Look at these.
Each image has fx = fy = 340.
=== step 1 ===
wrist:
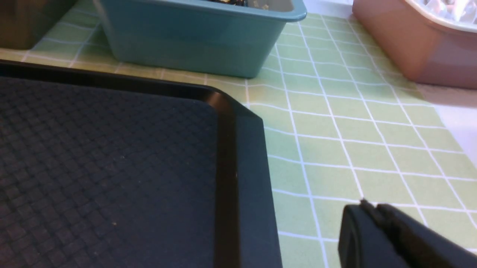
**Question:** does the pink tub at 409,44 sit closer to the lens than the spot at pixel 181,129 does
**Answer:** no

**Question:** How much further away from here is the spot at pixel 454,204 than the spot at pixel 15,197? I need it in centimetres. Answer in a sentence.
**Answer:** The spot at pixel 454,204 is farther from the camera than the spot at pixel 15,197 by 7.7 cm.

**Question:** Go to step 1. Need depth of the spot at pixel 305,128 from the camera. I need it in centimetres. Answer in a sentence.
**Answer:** The spot at pixel 305,128 has a depth from the camera of 35.1 cm.

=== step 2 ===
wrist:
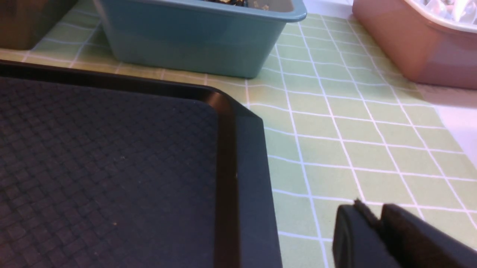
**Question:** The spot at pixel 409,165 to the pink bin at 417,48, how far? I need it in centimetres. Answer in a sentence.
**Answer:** The real-world distance between the spot at pixel 409,165 and the pink bin at 417,48 is approximately 19.1 cm.

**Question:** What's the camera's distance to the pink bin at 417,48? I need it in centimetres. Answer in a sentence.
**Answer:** The pink bin at 417,48 sits 44.2 cm from the camera.

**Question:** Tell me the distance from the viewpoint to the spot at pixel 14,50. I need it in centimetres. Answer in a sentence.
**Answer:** From the lens, the spot at pixel 14,50 is about 35.5 cm away.

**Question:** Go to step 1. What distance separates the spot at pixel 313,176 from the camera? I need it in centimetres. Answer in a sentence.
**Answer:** The spot at pixel 313,176 sits 30.1 cm from the camera.

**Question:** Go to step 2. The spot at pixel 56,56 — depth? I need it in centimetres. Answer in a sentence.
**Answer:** From the lens, the spot at pixel 56,56 is about 36.1 cm away.

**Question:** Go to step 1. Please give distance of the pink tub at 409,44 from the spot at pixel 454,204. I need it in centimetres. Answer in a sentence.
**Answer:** Measured in 3D, the distance from the pink tub at 409,44 to the spot at pixel 454,204 is 24.7 cm.

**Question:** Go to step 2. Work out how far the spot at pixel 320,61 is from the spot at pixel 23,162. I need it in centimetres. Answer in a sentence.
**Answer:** The distance separating the spot at pixel 320,61 and the spot at pixel 23,162 is roughly 37.1 cm.

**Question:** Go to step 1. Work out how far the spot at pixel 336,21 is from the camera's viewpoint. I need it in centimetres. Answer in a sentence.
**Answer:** The spot at pixel 336,21 lies at roughly 59.5 cm from the camera.

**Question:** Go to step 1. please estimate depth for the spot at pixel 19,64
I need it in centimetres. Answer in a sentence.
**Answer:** Relative to the camera, the spot at pixel 19,64 sits at a depth of 31.3 cm.

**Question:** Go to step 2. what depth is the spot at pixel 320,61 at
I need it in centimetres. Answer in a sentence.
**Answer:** The spot at pixel 320,61 has a depth from the camera of 47.3 cm.

